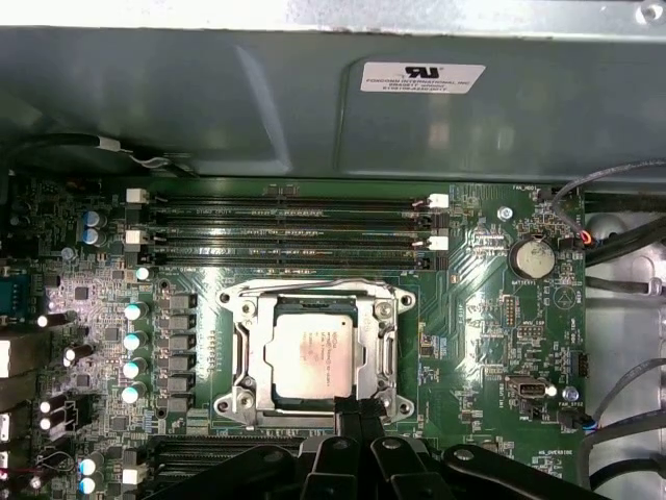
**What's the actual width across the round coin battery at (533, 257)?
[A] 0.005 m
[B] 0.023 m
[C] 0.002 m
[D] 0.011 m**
[B] 0.023 m

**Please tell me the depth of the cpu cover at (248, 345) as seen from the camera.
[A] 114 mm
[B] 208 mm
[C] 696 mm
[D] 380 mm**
[B] 208 mm

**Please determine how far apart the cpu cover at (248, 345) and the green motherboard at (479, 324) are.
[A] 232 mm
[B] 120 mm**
[B] 120 mm

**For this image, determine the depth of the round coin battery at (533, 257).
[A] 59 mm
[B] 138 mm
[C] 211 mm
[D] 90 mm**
[C] 211 mm

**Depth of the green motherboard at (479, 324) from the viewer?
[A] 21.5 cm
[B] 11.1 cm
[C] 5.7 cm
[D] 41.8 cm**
[A] 21.5 cm

